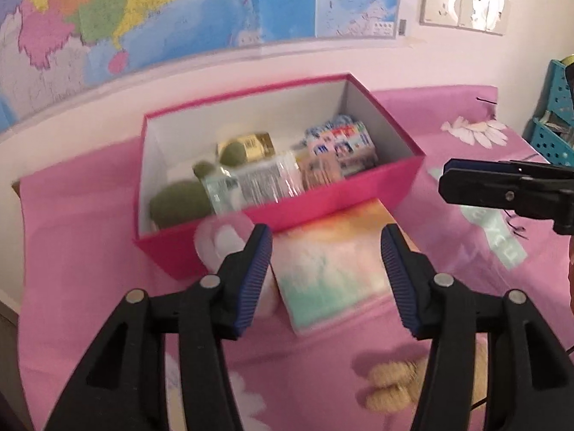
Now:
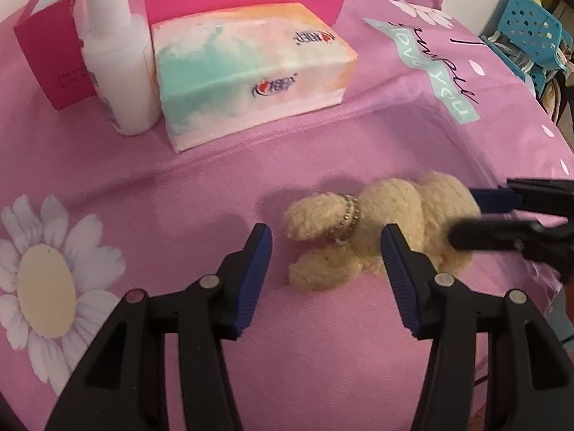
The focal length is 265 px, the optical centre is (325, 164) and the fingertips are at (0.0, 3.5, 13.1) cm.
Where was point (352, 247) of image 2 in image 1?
[407, 391]
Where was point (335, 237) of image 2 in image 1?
[398, 385]
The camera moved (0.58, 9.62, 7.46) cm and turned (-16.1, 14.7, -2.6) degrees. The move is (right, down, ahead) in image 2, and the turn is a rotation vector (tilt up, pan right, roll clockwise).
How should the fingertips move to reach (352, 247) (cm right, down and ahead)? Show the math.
Match in image 1: (407, 391)
Lens distortion: too large to triangulate
Depth ≈ 12.4 cm
Right of the camera = (x - centre x) · depth / focal length = (352 - 325) · 12.4 / 265 = 1.3 cm
Down from the camera = (y - centre y) · depth / focal length = (247 - 164) · 12.4 / 265 = 3.9 cm
From the fingertips = (right, down, depth) - fingertips = (1.3, 3.9, 12.4) - (0.0, 3.5, 13.1) = (1.3, 0.4, -0.7) cm
Between the fingers? yes
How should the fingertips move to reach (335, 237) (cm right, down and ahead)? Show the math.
Match in image 1: (398, 385)
Lens distortion: too large to triangulate
Depth ≈ 12.7 cm
Right of the camera = (x - centre x) · depth / focal length = (335 - 325) · 12.7 / 265 = 0.5 cm
Down from the camera = (y - centre y) · depth / focal length = (237 - 164) · 12.7 / 265 = 3.5 cm
From the fingertips = (right, down, depth) - fingertips = (0.5, 3.5, 12.7) - (0.0, 3.5, 13.1) = (0.5, 0.0, -0.4) cm
Between the fingers? yes
